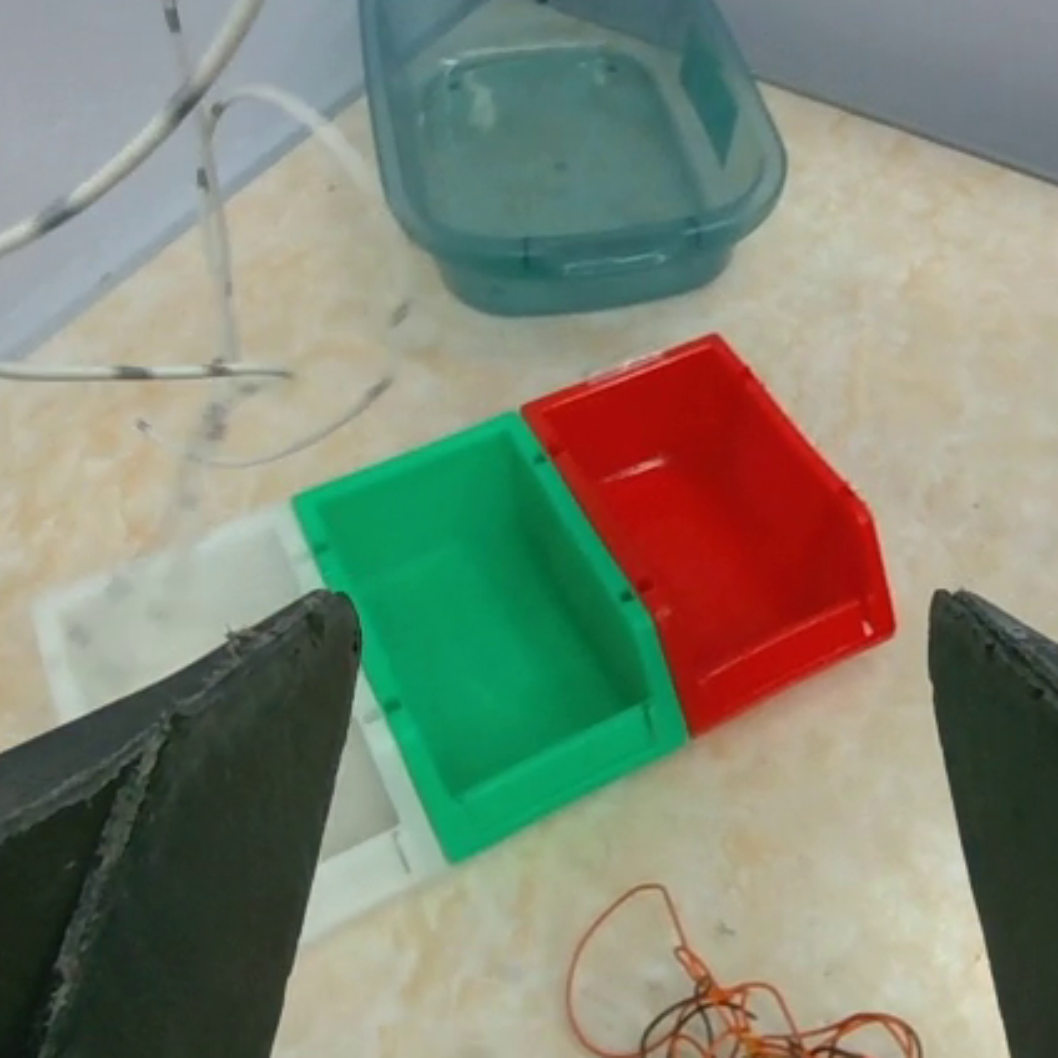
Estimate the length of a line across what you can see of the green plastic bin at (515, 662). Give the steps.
Real span ≈ 18.2 cm
Edge pixels: (420, 450), (574, 796)
Apparent span = sqrt((574 - 420)^2 + (796 - 450)^2) = 379 px
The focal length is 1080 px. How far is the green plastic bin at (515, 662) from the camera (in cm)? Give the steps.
Depth = focal length * real span / apparent span = 1080 * 18.2 / 379 = 51.9 cm
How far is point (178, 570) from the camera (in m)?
0.498
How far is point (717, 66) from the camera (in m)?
0.743
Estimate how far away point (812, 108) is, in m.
0.845
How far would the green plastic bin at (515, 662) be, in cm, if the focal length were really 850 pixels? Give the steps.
Depth = focal length * real span / apparent span = 850 * 18.2 / 379 = 40.8 cm
